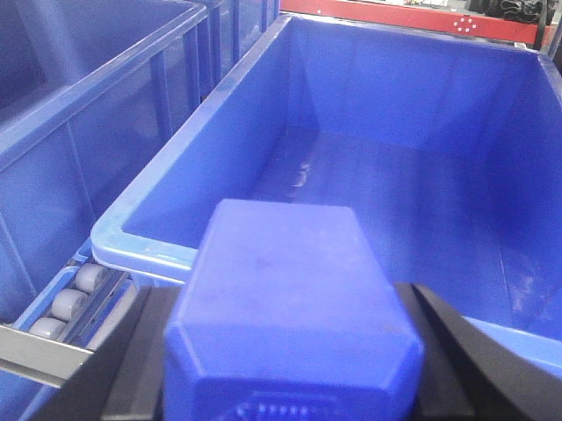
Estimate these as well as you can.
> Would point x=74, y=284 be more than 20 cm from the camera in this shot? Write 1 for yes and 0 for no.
1
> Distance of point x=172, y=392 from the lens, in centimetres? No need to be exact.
7 cm.
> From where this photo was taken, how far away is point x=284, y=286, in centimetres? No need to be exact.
8 cm.
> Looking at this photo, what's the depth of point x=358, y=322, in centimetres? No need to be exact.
7 cm.
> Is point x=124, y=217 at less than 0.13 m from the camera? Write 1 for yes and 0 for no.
0
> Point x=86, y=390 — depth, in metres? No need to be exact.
0.07 m.
